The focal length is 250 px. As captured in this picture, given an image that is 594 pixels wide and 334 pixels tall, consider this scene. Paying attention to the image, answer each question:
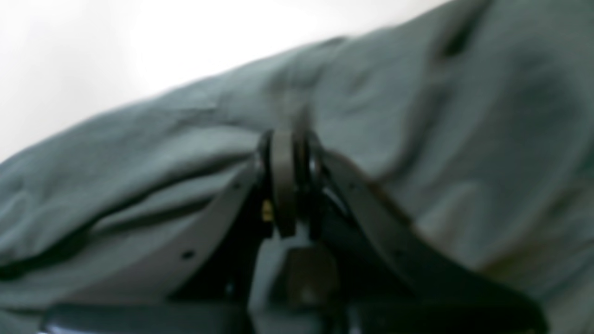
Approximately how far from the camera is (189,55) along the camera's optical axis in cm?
14.3

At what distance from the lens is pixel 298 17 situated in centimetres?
13.3

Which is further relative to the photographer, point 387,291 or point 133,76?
point 133,76

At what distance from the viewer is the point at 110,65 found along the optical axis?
0.489ft

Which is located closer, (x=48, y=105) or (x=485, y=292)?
(x=485, y=292)

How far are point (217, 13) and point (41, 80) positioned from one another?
0.400 ft

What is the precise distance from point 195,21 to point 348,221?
13.8 cm

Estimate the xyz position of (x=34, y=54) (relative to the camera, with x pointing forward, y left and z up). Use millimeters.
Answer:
(157, 166, 71)

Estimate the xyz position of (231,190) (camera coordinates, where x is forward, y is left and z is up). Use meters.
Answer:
(0.083, 0.022, -0.008)

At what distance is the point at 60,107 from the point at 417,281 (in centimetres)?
20.9

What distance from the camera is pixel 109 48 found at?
0.149m

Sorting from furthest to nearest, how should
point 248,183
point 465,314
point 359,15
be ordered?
point 359,15 > point 248,183 > point 465,314

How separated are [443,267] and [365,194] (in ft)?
0.098

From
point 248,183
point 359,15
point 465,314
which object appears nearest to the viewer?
point 465,314

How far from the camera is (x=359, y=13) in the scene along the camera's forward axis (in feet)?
0.424

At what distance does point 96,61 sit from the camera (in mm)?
151

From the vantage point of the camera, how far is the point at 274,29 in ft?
0.444

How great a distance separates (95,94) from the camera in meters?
0.151

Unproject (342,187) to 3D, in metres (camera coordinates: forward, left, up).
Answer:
(0.081, -0.014, -0.006)

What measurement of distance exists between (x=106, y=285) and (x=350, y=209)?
5.8 cm

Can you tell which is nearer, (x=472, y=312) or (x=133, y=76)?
(x=472, y=312)

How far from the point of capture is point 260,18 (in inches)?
5.36
